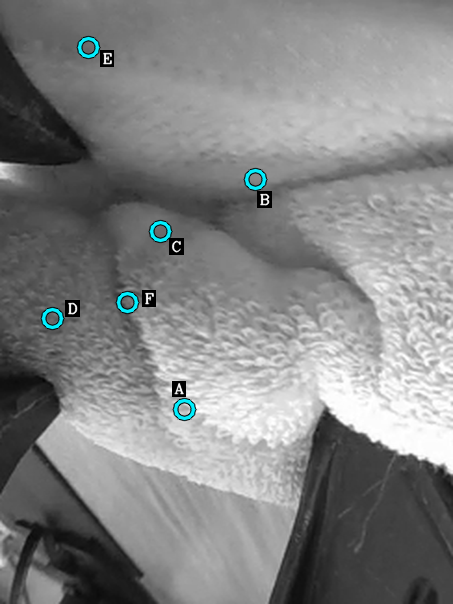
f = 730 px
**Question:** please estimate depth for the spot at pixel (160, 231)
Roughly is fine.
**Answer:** Around 11cm.

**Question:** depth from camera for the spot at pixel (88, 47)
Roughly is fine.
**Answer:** The spot at pixel (88, 47) sits about 11cm away.

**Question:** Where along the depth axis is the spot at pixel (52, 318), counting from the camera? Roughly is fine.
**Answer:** I'd say 12cm.

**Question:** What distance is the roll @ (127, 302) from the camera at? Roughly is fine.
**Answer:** Its depth is about 11cm.

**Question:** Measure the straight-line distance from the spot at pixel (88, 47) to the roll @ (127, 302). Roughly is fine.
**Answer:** Approximately 4cm.

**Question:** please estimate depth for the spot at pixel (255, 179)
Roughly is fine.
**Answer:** 11cm from the camera.

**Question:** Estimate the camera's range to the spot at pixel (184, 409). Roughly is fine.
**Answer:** Maybe 11cm.

